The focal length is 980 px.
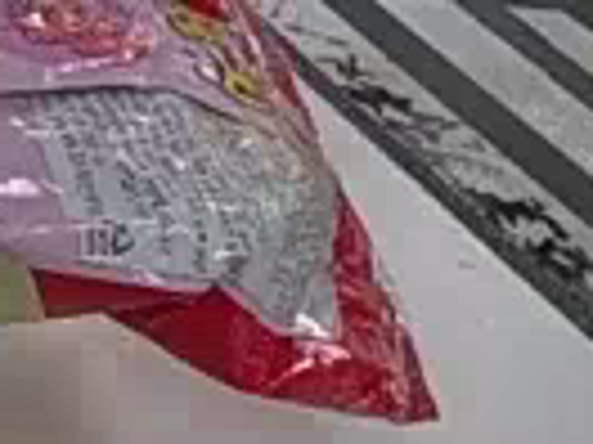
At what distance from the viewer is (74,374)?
1.076 ft

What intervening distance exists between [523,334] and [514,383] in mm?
44

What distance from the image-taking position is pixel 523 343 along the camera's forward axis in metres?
0.49

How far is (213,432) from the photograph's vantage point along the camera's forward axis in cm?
33.8

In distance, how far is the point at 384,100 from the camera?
2808 mm

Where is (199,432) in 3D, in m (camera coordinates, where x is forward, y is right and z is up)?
(0.335, -0.034, -0.073)

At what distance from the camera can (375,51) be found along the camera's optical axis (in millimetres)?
3087

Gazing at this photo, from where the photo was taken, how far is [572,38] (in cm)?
434.2

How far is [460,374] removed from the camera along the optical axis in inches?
17.36

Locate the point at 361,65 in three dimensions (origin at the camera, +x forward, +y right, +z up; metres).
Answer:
(2.938, 0.177, 0.460)

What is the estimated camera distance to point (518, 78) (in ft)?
11.58

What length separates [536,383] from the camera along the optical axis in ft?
1.52

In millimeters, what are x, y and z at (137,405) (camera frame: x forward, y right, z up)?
(331, -56, -64)
